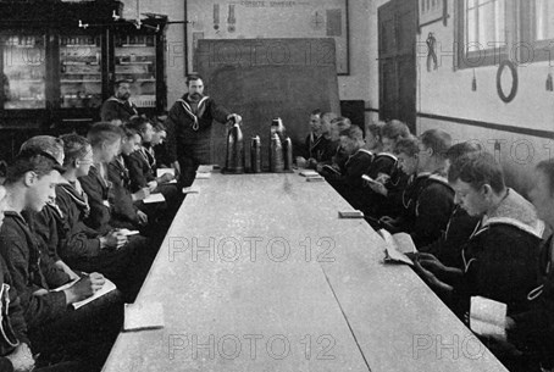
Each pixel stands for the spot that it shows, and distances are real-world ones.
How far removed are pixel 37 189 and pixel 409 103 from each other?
4.89 m

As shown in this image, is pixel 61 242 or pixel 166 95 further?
pixel 166 95

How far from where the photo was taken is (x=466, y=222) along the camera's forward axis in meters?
2.84

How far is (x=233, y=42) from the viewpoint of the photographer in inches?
288

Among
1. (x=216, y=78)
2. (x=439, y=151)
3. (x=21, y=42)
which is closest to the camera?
(x=439, y=151)

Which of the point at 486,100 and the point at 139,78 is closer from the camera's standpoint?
the point at 486,100

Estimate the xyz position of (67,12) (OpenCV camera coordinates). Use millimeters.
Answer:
(-2281, -1889, 7937)

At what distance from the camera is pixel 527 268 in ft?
7.27

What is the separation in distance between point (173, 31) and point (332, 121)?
3192 millimetres

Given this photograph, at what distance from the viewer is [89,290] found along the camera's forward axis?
2259mm

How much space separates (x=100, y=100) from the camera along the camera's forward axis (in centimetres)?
813

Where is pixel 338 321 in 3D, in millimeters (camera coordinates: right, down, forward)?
(140, 308, 1645)

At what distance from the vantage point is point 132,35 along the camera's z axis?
26.8ft

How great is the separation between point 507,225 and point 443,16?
371 cm

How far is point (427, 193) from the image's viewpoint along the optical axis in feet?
11.0

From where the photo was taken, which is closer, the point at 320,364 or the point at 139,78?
the point at 320,364

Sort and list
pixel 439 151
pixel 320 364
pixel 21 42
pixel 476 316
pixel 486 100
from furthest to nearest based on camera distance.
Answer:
pixel 21 42, pixel 486 100, pixel 439 151, pixel 476 316, pixel 320 364

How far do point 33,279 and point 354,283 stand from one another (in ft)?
3.77

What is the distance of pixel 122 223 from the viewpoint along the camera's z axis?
4.02 metres

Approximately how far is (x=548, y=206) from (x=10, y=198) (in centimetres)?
175

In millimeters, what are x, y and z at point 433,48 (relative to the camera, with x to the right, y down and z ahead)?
(1298, -1141, 5979)

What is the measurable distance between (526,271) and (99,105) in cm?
661

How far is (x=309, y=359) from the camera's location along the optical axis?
4.63ft
